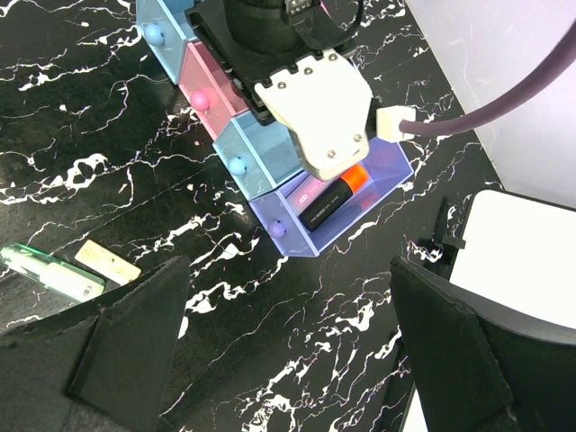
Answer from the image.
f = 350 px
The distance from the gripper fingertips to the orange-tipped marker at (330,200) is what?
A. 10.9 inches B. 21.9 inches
A

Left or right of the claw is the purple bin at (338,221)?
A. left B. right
B

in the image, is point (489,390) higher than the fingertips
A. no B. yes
A

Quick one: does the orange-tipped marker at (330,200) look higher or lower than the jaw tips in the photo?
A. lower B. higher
B

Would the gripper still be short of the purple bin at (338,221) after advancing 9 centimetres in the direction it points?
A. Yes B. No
A

